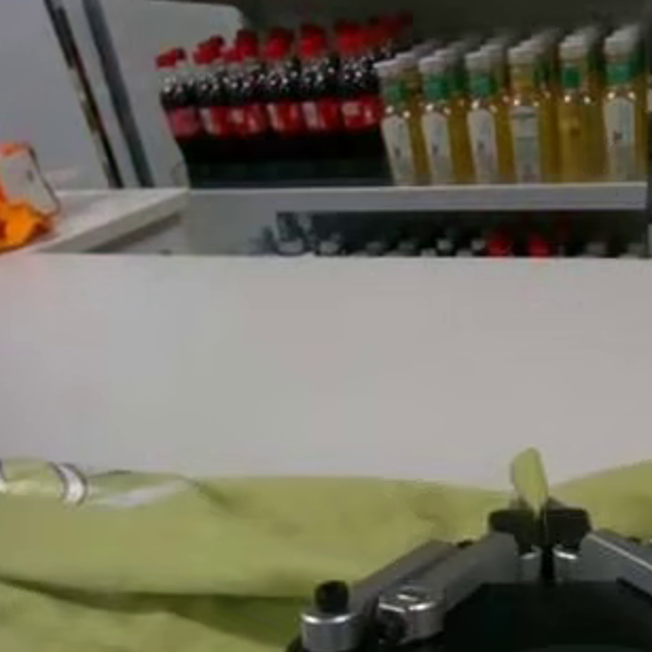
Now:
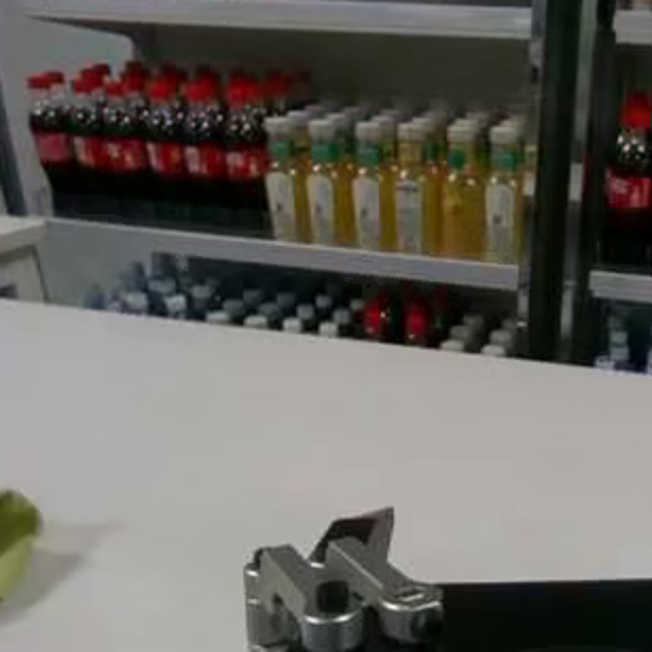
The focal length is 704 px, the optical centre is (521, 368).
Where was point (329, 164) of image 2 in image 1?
[441, 100]
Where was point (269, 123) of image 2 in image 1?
[379, 68]
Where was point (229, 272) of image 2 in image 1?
[352, 225]
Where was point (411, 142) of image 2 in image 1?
[522, 66]
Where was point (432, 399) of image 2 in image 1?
[594, 303]
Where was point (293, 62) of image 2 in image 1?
[392, 6]
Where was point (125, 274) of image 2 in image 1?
[259, 238]
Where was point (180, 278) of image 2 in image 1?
[308, 236]
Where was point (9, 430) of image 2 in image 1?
[200, 364]
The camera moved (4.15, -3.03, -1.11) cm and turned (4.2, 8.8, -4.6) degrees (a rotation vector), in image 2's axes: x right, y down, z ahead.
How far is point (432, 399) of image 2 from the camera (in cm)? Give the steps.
Match in image 1: (594, 303)
Lens distortion: small
Without the rotation = (594, 303) rotated by (-4.2, -8.8, 4.6) degrees = (488, 357)
Disparity in x = 488 − 432 = 56 px
Pixels from centre = 488 − 521 = -33 px
Depth = (focal length × move right − pixels from centre × move ahead) ÷ disparity = (704 × 4.15 − (-33) × (-1.11)) ÷ 56 = (2921.6 − 36.63) ÷ 56 = 2884.97 ÷ 56 = 51.5 cm
